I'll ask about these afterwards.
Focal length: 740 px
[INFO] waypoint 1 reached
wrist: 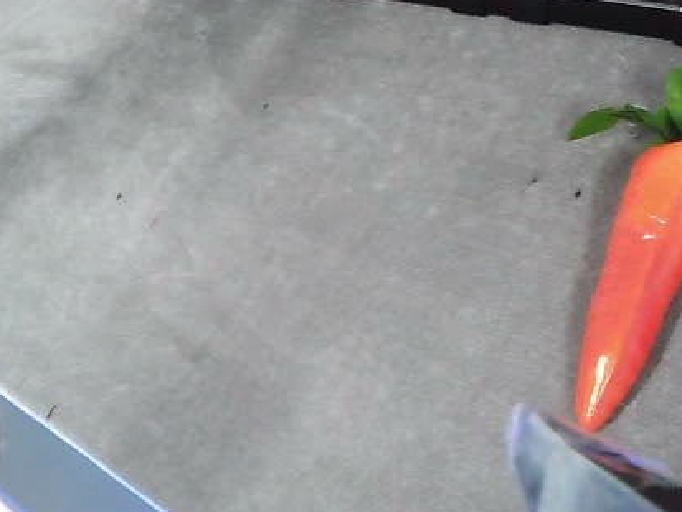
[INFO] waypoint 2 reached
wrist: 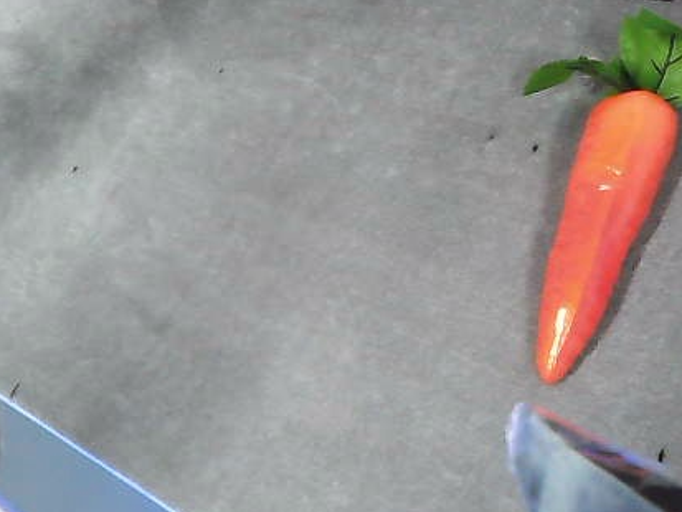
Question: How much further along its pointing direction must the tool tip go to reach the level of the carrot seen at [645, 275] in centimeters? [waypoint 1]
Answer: 19.4 centimeters

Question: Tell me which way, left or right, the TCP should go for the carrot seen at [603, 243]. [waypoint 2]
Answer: Right

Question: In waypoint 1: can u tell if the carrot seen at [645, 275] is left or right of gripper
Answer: Right

